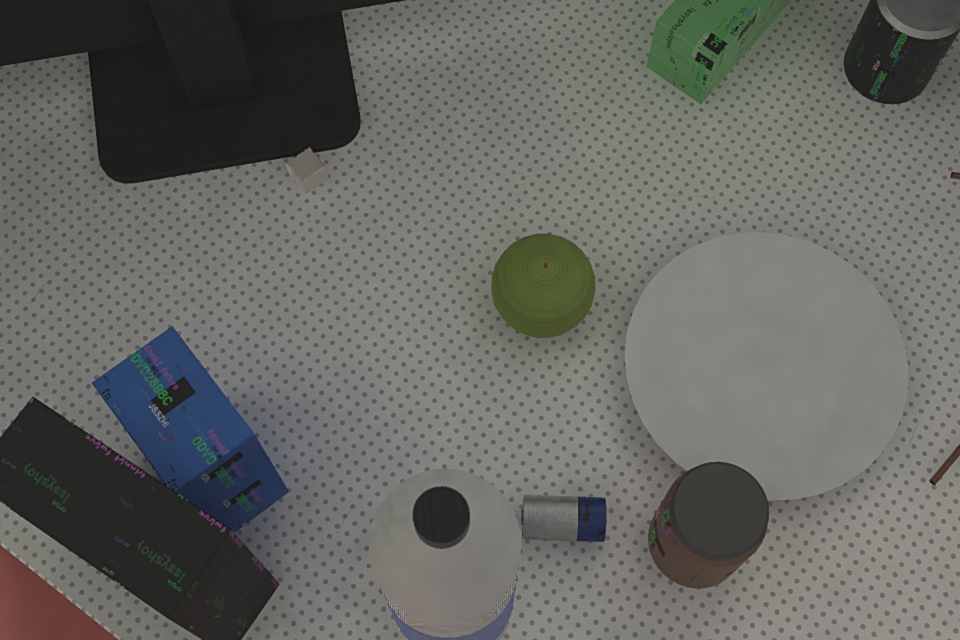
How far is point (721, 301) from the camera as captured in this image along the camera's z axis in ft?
3.472

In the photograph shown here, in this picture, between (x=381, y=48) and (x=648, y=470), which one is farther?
(x=381, y=48)

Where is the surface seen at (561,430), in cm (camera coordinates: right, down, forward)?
(6.3, 8.6, 102.6)

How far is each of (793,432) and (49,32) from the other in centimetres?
65.1

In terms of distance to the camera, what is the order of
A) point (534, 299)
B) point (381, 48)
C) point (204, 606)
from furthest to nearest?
point (381, 48), point (534, 299), point (204, 606)

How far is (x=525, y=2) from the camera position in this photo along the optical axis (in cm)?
116.1

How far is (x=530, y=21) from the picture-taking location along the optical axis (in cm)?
115.4

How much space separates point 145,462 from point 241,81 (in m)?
0.319

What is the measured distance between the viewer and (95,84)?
1122 mm

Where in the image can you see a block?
[307,170]

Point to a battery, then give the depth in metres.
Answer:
(563,518), 0.969 metres

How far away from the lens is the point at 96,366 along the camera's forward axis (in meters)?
1.044

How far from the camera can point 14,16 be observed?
0.993 m

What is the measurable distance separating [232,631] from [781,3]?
2.245ft

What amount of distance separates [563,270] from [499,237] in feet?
0.346

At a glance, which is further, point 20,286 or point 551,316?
point 20,286

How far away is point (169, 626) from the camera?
974mm

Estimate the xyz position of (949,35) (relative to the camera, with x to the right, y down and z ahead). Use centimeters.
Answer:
(36.4, -22.1, 102.7)

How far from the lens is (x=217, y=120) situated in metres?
1.109
